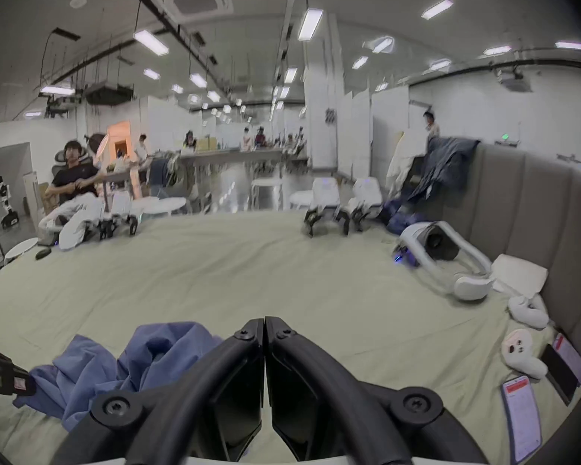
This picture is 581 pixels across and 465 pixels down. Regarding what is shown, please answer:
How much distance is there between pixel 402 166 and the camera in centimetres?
79.9

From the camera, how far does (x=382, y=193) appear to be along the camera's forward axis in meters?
3.387

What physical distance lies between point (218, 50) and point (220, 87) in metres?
1.396

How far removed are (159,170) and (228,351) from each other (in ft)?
7.812

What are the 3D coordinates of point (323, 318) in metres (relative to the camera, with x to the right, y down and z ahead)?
(0.063, 0.156, 0.362)

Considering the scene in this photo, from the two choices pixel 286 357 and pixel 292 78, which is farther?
pixel 292 78

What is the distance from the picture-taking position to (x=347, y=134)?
173.37 inches

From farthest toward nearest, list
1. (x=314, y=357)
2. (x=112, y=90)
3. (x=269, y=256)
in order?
(x=112, y=90)
(x=269, y=256)
(x=314, y=357)

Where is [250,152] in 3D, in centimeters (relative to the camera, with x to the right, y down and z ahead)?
(-40.5, -82.4, 204.3)

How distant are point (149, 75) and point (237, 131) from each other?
3869mm

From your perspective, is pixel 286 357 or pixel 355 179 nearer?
pixel 286 357

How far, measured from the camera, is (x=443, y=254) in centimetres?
53.1

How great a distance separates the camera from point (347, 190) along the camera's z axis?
3734mm

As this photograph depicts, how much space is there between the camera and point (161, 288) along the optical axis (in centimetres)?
41.9

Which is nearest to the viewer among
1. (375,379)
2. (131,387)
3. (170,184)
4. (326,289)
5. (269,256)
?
(131,387)

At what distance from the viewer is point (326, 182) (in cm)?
74.8

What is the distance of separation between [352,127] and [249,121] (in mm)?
4008

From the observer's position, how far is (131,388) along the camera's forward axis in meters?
0.159

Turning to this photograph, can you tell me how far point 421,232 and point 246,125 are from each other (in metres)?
7.271

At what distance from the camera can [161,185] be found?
2.005m

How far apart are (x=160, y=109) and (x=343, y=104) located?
5.692m

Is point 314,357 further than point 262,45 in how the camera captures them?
No

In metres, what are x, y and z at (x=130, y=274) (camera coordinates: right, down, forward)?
(-0.434, 0.118, 0.459)
